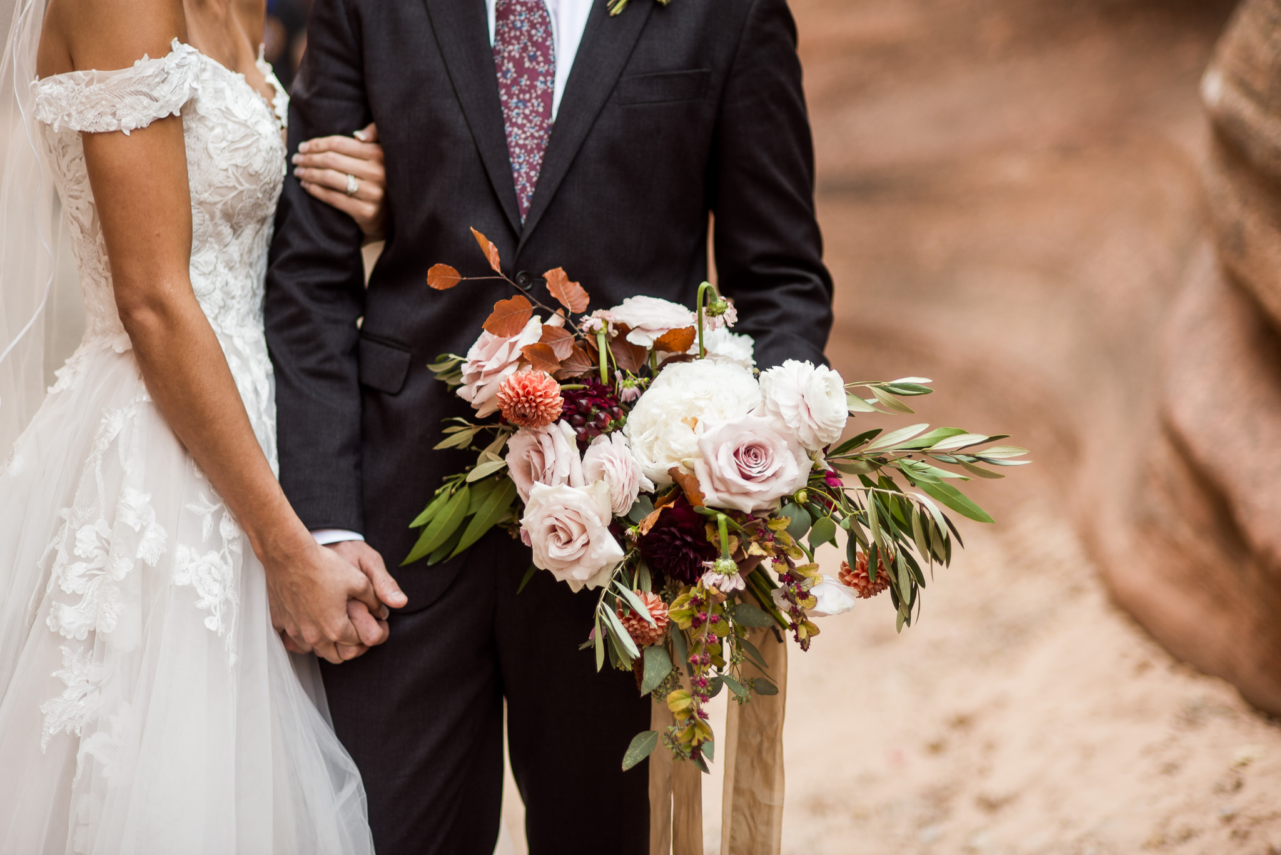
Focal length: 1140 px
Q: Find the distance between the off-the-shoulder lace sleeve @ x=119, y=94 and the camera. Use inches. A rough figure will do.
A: Its depth is about 40 inches.
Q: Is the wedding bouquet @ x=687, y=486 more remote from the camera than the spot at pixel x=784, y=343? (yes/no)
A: No
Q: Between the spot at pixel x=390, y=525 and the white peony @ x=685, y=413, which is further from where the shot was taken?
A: My answer is the spot at pixel x=390, y=525.
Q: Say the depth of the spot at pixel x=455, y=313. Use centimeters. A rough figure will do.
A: The spot at pixel x=455, y=313 sits about 119 centimeters away.
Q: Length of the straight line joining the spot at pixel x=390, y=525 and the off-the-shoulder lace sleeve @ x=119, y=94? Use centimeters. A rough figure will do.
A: They're about 49 centimeters apart.
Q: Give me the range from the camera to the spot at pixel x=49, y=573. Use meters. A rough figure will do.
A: I'd say 1.08 meters.
